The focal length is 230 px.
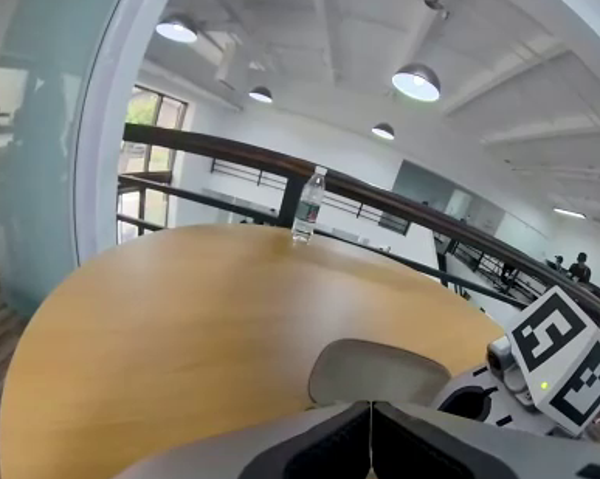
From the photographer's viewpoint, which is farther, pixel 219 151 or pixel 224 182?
pixel 224 182

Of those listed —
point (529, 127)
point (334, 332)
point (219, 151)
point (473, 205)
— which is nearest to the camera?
point (334, 332)

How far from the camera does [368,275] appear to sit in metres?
0.592

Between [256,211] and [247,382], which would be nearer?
[247,382]

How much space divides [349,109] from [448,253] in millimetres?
4327

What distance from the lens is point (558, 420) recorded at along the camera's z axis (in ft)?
0.178

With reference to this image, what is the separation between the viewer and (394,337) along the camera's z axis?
0.349 metres

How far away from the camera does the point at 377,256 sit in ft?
2.557

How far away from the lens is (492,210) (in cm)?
499.4

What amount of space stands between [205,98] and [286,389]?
267.46 inches

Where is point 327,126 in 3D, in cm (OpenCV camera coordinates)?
(58.7, -284.8, 577.8)

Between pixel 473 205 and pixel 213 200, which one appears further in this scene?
pixel 473 205

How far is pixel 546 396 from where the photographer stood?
65mm

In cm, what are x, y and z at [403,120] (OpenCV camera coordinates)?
(235.5, -304.6, 522.0)

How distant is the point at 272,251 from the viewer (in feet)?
1.915

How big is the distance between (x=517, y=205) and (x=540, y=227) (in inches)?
46.13

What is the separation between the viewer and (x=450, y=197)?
207.93 inches

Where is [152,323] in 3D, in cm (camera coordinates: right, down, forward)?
(-19.2, 9.6, 27.8)

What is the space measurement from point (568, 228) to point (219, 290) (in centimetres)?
842.6

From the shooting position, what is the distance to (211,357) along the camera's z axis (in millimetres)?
249

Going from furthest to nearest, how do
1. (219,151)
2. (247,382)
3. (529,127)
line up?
(529,127) > (219,151) > (247,382)

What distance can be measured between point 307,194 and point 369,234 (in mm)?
4892

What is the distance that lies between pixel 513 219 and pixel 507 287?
2.614 metres
